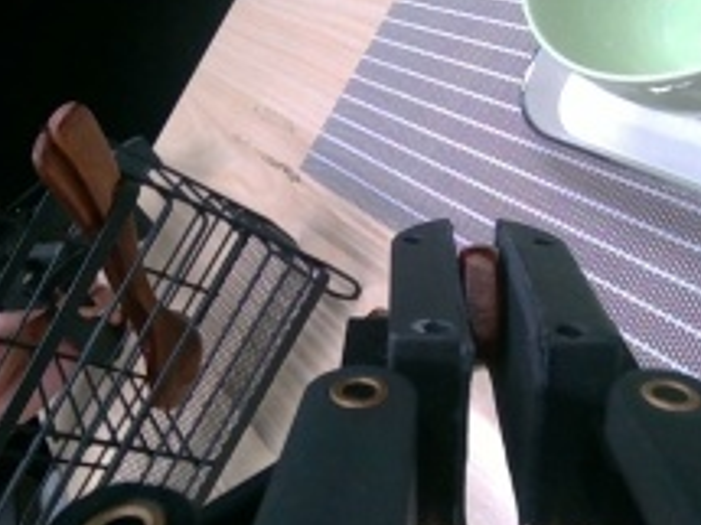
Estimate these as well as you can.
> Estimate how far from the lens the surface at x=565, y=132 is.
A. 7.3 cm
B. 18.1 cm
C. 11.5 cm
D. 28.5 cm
D. 28.5 cm
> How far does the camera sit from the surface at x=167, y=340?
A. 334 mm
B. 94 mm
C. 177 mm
A. 334 mm
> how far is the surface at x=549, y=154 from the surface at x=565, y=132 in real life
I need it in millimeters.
12 mm
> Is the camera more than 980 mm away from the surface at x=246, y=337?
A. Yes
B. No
B. No
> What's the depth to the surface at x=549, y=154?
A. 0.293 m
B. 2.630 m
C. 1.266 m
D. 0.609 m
A. 0.293 m
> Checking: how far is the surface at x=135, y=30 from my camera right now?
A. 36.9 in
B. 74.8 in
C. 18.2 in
A. 36.9 in
